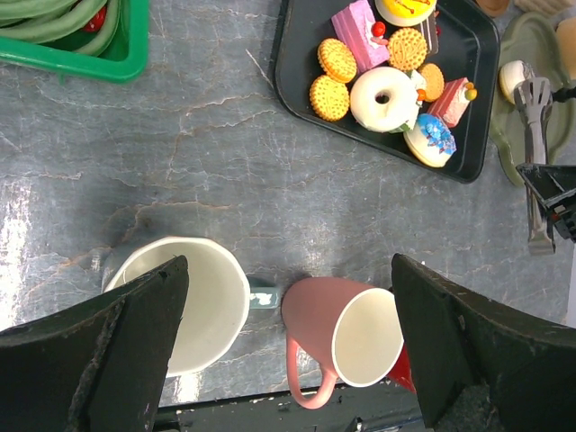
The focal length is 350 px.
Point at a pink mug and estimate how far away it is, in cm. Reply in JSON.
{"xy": [364, 337], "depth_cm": 33.2}
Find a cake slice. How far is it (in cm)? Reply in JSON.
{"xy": [353, 22], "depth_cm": 35.9}
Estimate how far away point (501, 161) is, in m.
0.564
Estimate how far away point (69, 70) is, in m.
0.213
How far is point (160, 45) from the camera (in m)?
0.293
